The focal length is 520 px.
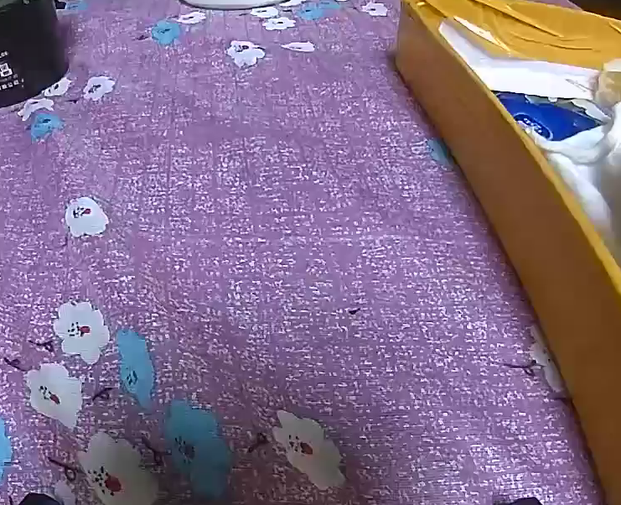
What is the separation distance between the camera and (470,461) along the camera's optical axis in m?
0.114

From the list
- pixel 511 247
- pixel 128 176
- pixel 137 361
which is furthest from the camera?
pixel 128 176

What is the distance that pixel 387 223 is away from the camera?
171 mm

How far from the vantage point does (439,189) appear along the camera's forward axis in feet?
0.613

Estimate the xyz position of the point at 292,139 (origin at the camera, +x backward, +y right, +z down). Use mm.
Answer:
(-200, -7, -45)

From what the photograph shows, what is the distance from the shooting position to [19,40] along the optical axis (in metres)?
0.212

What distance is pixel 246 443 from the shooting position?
11.5 cm

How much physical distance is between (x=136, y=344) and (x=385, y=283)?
7.4cm

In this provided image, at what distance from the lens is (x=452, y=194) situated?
0.186 meters

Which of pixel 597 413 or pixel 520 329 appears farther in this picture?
pixel 520 329

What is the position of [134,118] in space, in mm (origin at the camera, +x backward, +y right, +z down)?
(-208, -73, -60)

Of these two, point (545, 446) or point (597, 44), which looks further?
point (597, 44)

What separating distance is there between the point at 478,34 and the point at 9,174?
0.747 feet

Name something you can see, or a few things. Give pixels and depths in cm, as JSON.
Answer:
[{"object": "yellow box", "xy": [585, 278], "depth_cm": 11.8}, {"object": "blue-and-white bag", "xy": [551, 119], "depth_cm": 22.2}]

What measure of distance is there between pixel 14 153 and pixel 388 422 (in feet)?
0.602

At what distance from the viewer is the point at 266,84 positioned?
0.761 ft

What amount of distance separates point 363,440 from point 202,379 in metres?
0.043

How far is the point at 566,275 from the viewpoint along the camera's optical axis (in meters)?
0.127
